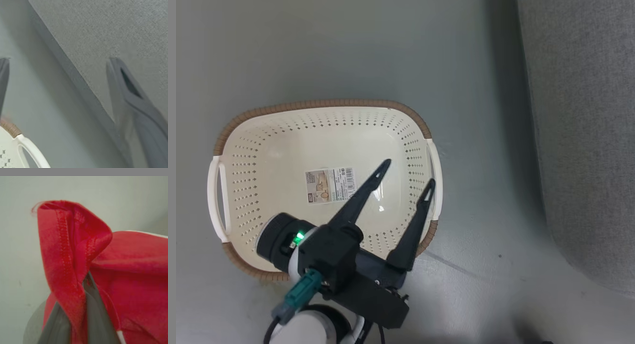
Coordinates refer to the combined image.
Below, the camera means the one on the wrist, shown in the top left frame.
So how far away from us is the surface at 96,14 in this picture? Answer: About 37.0 centimetres
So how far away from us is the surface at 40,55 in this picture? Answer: About 55.5 centimetres
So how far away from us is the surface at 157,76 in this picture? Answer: About 33.8 centimetres
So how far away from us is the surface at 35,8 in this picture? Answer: About 46.0 centimetres
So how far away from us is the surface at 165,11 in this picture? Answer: About 31.7 centimetres
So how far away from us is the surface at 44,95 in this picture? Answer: About 51.5 centimetres
